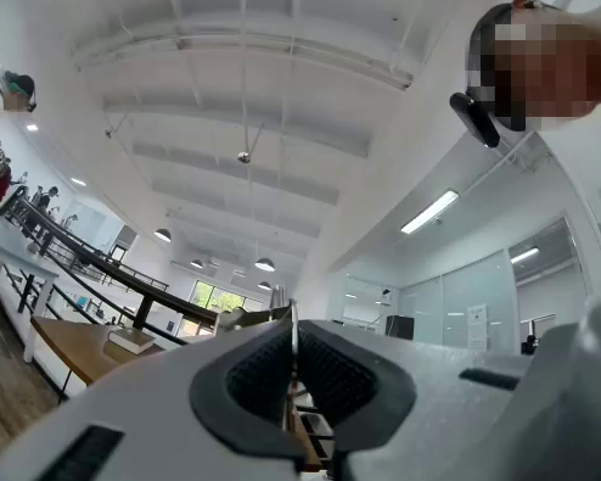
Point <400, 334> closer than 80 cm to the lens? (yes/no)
no
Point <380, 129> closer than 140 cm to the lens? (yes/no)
no
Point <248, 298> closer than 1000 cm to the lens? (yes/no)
yes
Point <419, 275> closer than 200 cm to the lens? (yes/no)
no
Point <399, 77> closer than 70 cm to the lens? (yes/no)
no
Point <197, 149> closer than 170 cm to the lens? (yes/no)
no
